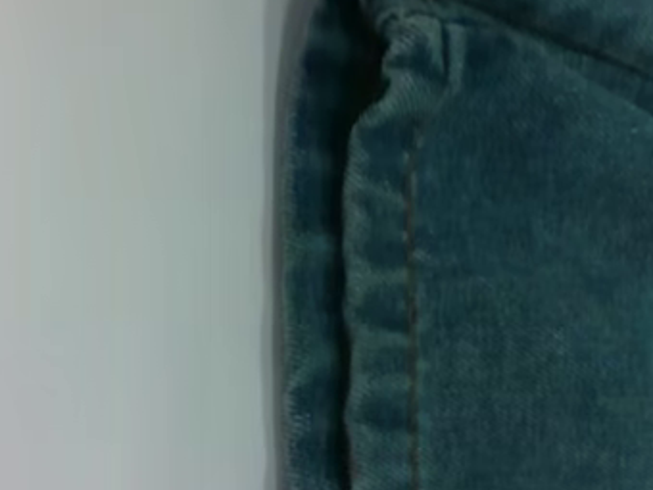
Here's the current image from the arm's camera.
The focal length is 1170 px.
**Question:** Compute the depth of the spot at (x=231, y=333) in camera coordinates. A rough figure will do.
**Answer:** Looks like 7 inches.

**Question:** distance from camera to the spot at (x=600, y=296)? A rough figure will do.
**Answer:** Roughly 9 inches.

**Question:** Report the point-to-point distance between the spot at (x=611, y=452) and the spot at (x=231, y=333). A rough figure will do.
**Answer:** Close to 4 inches.

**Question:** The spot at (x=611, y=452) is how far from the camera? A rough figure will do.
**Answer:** Approximately 9 inches.

